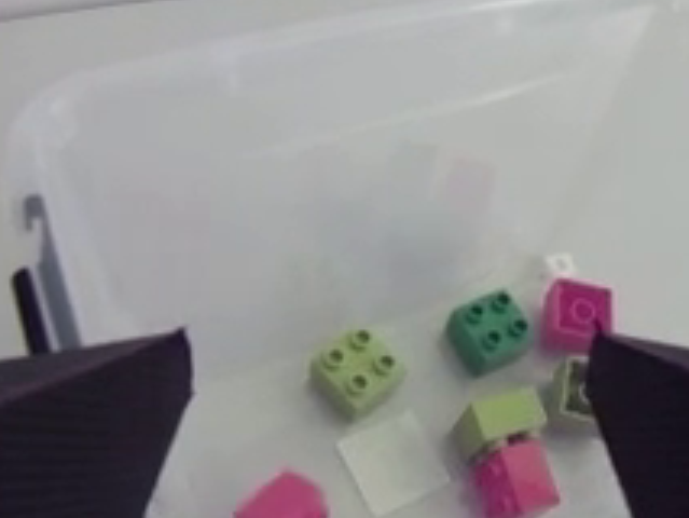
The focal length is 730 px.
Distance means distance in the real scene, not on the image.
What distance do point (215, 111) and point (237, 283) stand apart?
0.085 metres

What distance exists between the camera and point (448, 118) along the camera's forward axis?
0.900 ft

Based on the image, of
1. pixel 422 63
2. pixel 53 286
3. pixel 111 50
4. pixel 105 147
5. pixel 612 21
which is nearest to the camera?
pixel 53 286

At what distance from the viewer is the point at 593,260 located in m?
0.388

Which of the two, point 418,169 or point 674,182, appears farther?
point 674,182

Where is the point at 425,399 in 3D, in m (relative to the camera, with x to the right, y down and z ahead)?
(0.038, 0.068, 0.347)

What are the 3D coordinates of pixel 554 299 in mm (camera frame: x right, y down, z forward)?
(105, 22, 360)

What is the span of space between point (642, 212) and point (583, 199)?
3.7 centimetres

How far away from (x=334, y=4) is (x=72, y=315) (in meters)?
0.397

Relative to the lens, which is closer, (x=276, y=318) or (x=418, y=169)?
(x=418, y=169)

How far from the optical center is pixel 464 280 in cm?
37.6

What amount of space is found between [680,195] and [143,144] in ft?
0.798

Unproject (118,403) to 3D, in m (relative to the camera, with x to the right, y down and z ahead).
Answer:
(-0.028, 0.019, 0.088)

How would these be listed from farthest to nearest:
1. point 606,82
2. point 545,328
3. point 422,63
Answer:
point 545,328 > point 606,82 > point 422,63

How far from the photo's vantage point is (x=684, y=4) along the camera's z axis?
10.98 inches

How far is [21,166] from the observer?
17.9 cm

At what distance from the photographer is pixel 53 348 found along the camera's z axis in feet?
0.551

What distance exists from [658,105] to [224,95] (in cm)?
20.5

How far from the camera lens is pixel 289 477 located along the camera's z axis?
26.8cm

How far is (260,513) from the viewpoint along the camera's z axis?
25.7 centimetres

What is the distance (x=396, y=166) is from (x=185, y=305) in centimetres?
9.8

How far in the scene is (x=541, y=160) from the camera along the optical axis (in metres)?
0.329

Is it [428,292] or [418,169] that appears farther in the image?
[428,292]
